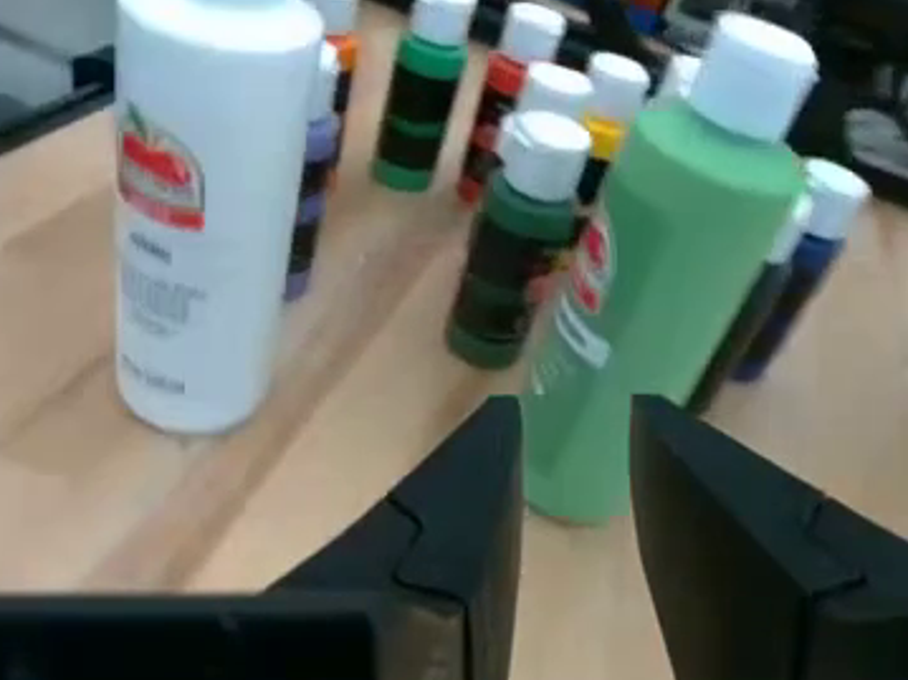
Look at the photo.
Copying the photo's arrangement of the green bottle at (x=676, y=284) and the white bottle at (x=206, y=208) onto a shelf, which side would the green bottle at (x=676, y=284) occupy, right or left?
right
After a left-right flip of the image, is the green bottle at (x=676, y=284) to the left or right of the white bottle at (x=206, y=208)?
left
